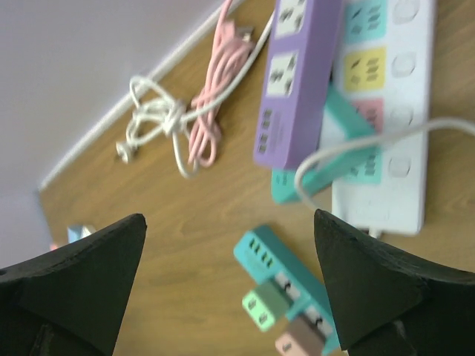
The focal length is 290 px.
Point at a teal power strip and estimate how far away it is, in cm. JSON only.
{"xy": [287, 291], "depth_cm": 33.5}
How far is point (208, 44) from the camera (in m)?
0.393
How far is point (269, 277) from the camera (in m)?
0.350
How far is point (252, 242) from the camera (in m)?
0.362
